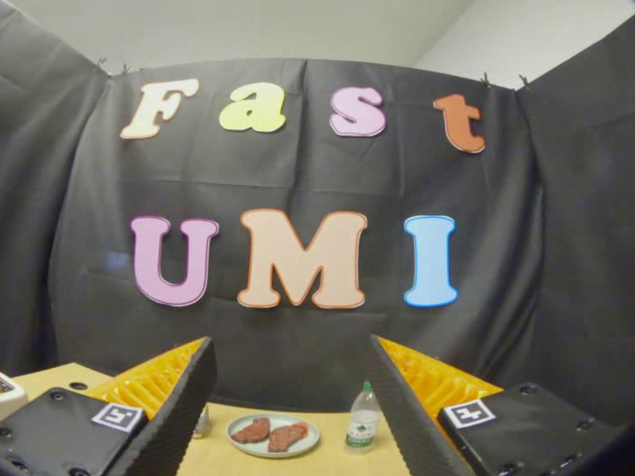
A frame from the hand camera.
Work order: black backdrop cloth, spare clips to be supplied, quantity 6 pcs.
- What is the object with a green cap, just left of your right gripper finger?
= A clear bottle
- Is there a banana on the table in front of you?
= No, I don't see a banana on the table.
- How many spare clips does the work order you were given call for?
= 6 pcs
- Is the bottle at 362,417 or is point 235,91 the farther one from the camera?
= point 235,91
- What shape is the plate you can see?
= The plate is round, though it looks oval from this angle.
